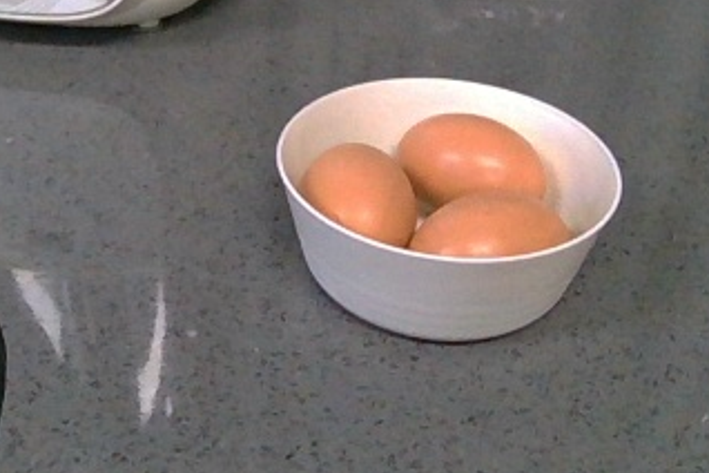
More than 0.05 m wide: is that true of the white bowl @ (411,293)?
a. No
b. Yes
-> b. Yes
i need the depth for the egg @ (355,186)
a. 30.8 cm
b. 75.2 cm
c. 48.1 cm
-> a. 30.8 cm
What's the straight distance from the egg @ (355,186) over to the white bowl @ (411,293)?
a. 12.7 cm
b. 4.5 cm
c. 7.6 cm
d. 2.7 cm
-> b. 4.5 cm
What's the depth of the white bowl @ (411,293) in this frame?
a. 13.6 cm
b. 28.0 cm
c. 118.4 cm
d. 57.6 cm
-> b. 28.0 cm
